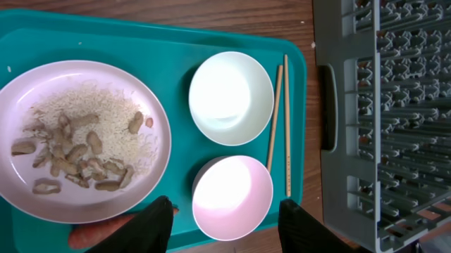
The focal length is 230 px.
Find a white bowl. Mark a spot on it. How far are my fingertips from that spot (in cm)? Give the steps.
Where the fingertips would meet: pixel (223, 207), depth ≈ 9.5 cm
White bowl: pixel (230, 88), depth ≈ 33.6 cm
Forward = object depth - fingertip depth = 33.6 - 9.5 = 24.1 cm
Right of the fingertips ≈ 0.8 cm
Down from the fingertips ≈ -9.0 cm
Straight-line distance = √(forward² + right² + down²) = √(24.1² + 0.8² + (-9.0)²) = 25.7 cm
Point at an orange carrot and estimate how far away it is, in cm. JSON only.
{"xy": [89, 234], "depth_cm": 26.4}
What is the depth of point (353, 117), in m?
0.36
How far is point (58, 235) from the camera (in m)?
0.28
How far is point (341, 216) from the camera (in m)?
0.41
